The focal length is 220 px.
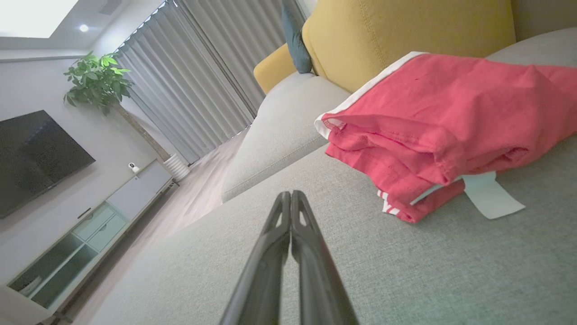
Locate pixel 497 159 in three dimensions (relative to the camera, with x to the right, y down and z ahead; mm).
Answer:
(154, -16, 159)

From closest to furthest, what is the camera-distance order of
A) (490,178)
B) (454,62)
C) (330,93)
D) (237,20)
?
(490,178), (454,62), (330,93), (237,20)

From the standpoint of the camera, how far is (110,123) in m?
3.009

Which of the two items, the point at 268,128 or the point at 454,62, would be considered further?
the point at 268,128

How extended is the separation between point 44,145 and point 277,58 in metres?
2.601

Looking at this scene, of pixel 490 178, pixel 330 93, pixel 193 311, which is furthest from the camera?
pixel 330 93

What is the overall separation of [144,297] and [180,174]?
3369mm

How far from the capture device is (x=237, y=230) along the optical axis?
35.8 centimetres

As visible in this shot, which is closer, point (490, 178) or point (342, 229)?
point (490, 178)

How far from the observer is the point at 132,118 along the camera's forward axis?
3.245 metres

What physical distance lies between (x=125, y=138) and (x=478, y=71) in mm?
3854

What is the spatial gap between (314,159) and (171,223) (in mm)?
1995

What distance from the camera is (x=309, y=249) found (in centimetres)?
7.2

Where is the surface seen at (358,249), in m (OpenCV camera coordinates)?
(0.064, 0.063, 0.205)

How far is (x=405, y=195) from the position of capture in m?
0.173

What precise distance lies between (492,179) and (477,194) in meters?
0.018

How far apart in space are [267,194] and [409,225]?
10.00 inches

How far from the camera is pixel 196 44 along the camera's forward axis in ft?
10.860

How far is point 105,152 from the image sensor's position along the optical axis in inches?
107.90

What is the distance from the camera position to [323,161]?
374 millimetres

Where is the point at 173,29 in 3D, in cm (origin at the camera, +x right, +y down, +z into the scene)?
(-171.1, -223.6, 321.4)

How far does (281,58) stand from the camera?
258.5 centimetres
